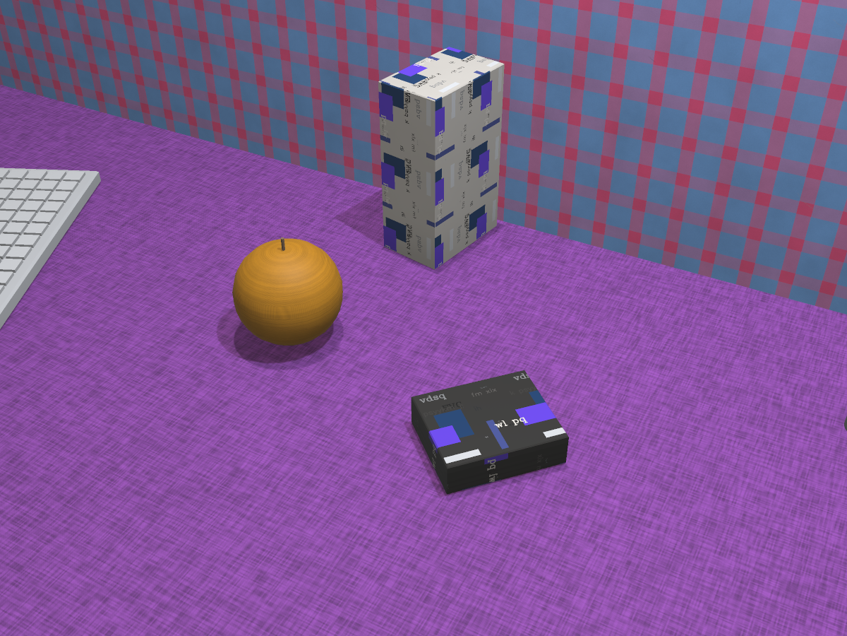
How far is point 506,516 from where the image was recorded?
24.50 inches

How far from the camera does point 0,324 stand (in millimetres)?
776

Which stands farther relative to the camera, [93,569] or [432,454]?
[432,454]

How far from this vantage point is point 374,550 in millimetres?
602

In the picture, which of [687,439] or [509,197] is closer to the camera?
[687,439]

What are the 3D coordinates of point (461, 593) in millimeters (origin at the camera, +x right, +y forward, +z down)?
(23, 576, 163)

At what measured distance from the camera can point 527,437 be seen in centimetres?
64.3

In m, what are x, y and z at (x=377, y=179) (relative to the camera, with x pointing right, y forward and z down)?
(-0.056, 1.174, -0.167)

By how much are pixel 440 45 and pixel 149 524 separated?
2.029 feet

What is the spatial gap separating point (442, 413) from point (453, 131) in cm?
24.6

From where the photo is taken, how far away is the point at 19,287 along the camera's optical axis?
805mm

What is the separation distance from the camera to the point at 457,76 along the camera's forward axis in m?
0.781

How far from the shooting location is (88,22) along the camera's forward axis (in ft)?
4.150

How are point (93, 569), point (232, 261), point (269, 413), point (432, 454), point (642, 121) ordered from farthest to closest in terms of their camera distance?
point (642, 121) → point (232, 261) → point (269, 413) → point (432, 454) → point (93, 569)

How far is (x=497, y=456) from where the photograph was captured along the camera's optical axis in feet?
2.072

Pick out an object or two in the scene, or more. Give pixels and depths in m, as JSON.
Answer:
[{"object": "box", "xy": [488, 431], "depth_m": 0.648}]

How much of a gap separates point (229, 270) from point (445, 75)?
0.248m

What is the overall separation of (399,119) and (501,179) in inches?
12.76
